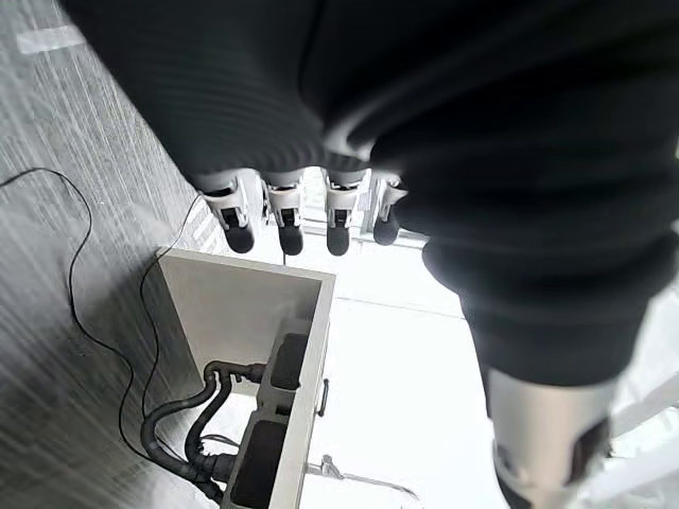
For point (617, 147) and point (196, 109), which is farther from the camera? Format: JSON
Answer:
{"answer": "point (196, 109)"}
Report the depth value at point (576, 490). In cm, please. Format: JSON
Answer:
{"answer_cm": 22.0}
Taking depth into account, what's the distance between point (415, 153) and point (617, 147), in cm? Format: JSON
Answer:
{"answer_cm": 3.8}
